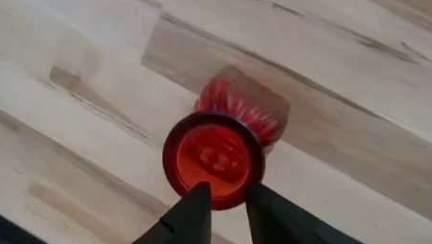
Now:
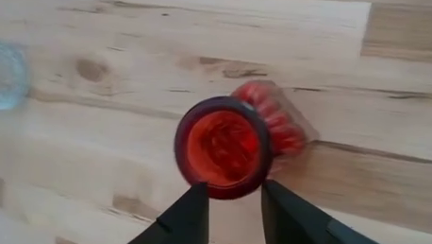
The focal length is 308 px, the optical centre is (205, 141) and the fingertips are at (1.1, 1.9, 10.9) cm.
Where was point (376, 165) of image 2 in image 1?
[321, 103]
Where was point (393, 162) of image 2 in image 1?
[337, 103]
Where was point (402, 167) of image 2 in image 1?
[342, 110]
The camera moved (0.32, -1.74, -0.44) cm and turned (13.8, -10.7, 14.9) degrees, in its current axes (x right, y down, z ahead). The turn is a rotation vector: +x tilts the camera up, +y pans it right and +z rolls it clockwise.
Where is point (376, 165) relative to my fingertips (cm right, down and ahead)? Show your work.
Match in image 1: (321, 103)
Lens distortion: small
Corrected for the turn = (321, 103) rotated by (-13.8, 10.7, -14.9) degrees = (385, 138)
Parallax in y = 138 - 165 = -27 px
Pixels from centre = 138 - 141 = -3 px
Depth = (focal length * move down - pixels from centre * move ahead) / parallax = (308 * (-1.74) - (-3) * (-0.44)) / (-27) = (-535.92 - 1.32) / (-27) = -537.24 / (-27) = 19.9 cm
Right of the camera: about 11.2 cm
Down from the camera: about 1.6 cm
From the fingertips = (right, down, depth) - fingertips = (11.2, 1.6, 19.9) - (1.1, 1.9, 10.9) = (10.1, -0.3, 9.0) cm
If I closed now, would that point be between the fingertips? no
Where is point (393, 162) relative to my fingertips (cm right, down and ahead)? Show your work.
Match in image 1: (337, 103)
Lens distortion: small
Corrected for the turn = (337, 103) rotated by (-13.8, 10.7, -14.9) degrees = (403, 133)
Parallax in y = 133 - 162 = -29 px
Pixels from centre = 133 - 141 = -8 px
Depth = (focal length * move down - pixels from centre * move ahead) / parallax = (308 * (-1.74) - (-8) * (-0.44)) / (-29) = (-535.92 - 3.52) / (-29) = -539.44 / (-29) = 18.6 cm
Right of the camera: about 11.5 cm
Down from the camera: about 1.3 cm
From the fingertips = (right, down, depth) - fingertips = (11.5, 1.3, 18.6) - (1.1, 1.9, 10.9) = (10.4, -0.6, 7.7) cm
If I closed now, would that point be between the fingertips? no
